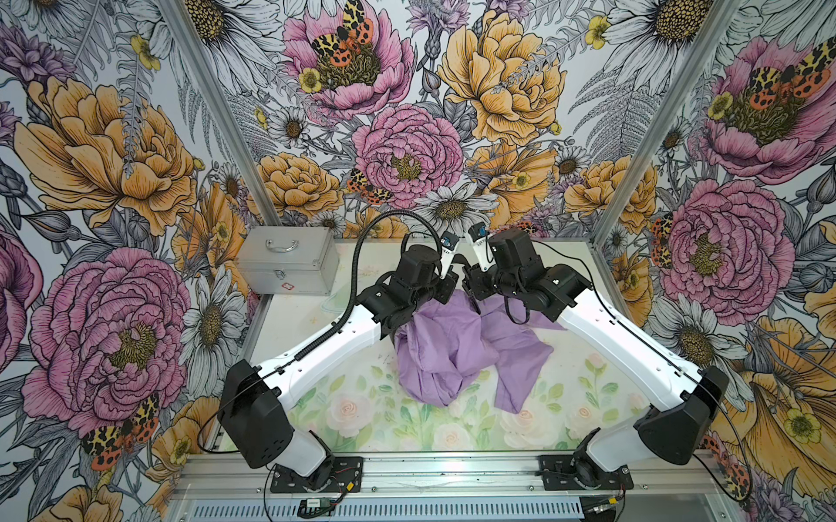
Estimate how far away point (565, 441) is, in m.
0.805
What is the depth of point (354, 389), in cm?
88.5
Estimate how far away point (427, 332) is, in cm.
77.7
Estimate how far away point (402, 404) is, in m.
0.860
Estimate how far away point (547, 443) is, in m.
0.805
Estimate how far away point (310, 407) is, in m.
0.857
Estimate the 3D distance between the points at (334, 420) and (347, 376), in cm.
11.5
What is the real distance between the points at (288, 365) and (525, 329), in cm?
68.2
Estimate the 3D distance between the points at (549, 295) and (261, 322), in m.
0.878
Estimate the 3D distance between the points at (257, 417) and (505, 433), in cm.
61.6
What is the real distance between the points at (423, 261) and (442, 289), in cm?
14.4
